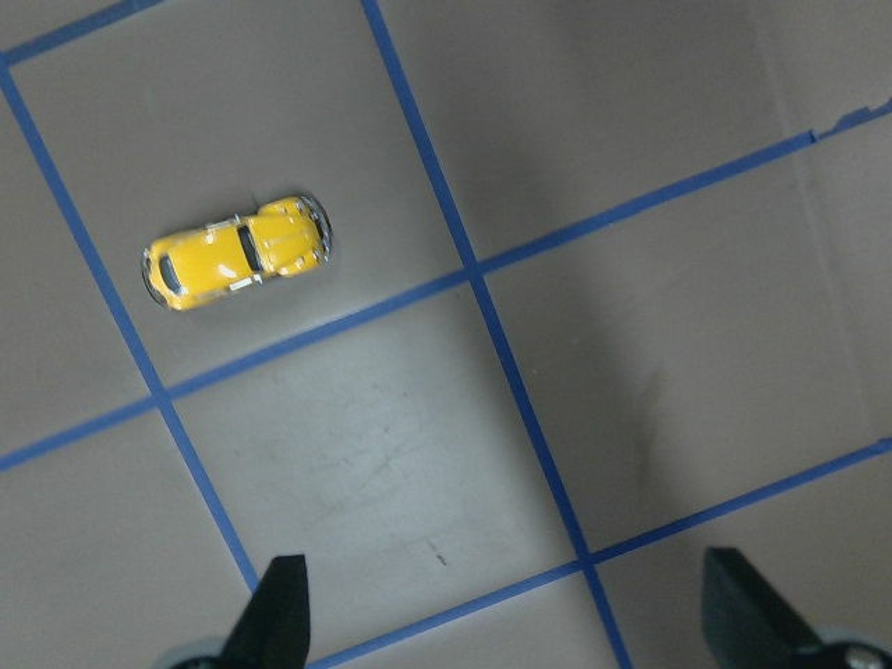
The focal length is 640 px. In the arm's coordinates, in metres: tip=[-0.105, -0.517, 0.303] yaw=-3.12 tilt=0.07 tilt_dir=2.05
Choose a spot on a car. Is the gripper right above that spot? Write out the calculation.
Car: at (200, 265)
Spot straight below the gripper: (453, 343)
Gap right in the picture: about -0.161 m
Gap up in the picture: about 0.060 m
Picture right, in the arm's axes = (cos(yaw), sin(yaw)) = (cos(-3.12), sin(-3.12)) = (-1.000, -0.022)
Picture up, in the arm's axes = (-sin(yaw), cos(yaw)) = (0.022, -1.000)
Move = gap right * picture right + gap up * picture up = -0.161 * (-1.000, -0.022) + 0.060 * (0.022, -1.000) = (0.162, -0.056) m
New position = tip + move = (-0.105, -0.517) + (0.162, -0.056) = (0.057, -0.573) m
Length of the move = sqrt(0.162^2 + (-0.056)^2) = 0.171 m
Lined up (within 0.02 m)? 0.171 >= 0.02, so no
